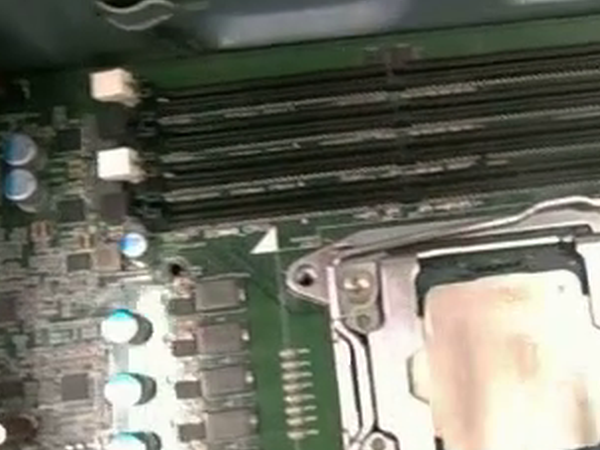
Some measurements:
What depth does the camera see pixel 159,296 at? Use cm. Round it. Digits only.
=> 20
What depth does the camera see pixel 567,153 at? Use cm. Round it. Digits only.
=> 20
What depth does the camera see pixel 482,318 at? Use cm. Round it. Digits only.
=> 18
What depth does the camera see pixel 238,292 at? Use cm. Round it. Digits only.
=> 20
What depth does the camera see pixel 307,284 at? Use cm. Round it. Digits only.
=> 20
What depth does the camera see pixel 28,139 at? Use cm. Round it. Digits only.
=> 20
